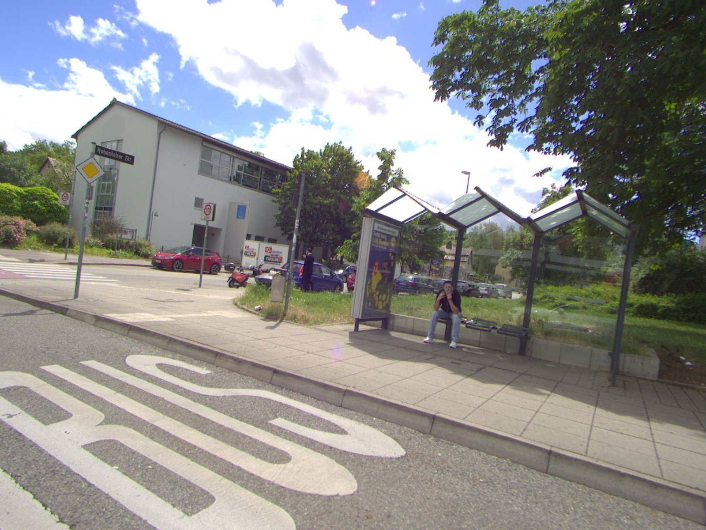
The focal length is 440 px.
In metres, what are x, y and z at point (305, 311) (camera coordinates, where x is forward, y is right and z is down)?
(10.05, -1.11, 1.04)

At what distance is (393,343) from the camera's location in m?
8.28

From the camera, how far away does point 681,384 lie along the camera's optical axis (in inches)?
294

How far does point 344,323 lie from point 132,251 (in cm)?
2448

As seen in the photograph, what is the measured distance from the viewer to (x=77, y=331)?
674 centimetres

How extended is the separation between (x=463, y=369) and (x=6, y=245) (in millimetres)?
25566

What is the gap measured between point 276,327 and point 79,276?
11.6 meters

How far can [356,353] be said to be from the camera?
22.4ft

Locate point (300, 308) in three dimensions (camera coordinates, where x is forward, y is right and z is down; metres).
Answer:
(10.14, -1.24, 0.98)

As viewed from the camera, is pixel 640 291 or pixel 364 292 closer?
pixel 364 292

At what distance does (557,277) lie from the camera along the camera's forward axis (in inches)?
1294

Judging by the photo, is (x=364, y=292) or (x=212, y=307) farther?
(x=212, y=307)

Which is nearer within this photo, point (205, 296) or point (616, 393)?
point (616, 393)

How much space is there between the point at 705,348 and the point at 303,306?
338 inches

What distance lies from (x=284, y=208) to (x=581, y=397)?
41608mm

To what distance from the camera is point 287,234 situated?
45.2 m

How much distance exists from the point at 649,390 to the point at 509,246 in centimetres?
3562

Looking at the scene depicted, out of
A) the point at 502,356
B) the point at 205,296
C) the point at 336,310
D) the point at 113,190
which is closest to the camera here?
the point at 502,356

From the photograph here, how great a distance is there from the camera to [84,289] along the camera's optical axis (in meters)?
11.5

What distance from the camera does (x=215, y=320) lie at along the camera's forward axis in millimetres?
8211

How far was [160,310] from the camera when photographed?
8.82 metres

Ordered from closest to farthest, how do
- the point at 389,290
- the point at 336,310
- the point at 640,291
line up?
the point at 389,290, the point at 336,310, the point at 640,291

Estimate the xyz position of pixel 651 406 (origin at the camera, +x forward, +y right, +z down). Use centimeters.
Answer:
(578, 385, 176)
